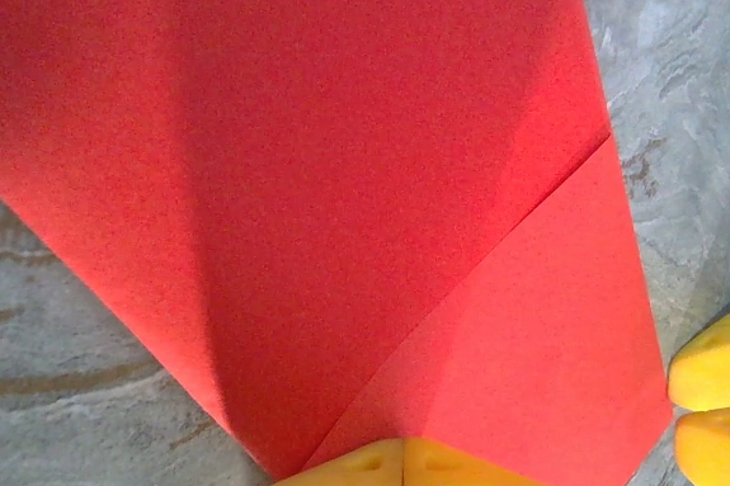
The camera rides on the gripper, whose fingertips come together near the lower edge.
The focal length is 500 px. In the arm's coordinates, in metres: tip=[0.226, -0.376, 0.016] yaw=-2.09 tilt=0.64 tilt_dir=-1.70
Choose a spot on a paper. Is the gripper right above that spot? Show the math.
Paper: pixel (361, 202)
Where the gripper would land: (395, 463)
Gap right in the image ≈ -0.007 m
Gap up in the image ≈ 0.049 m
Image right, in the arm's axes = (cos(yaw), sin(yaw)) = (cos(-2.09), sin(-2.09)) = (-0.496, -0.868)
Image up, in the arm's axes = (-sin(yaw), cos(yaw)) = (0.868, -0.496)
Move = gap right · image right + gap up · image up = -0.007 · (-0.496, -0.868) + 0.049 · (0.868, -0.496) = (0.046, -0.018) m
Goal = tip + move = (0.226, -0.376) + (0.046, -0.018) = (0.272, -0.394) m
Length of the move = √(0.046² + (-0.018)²) = 0.049 m
Lined up (within 0.02 m)? 0.049 ≥ 0.02, so no
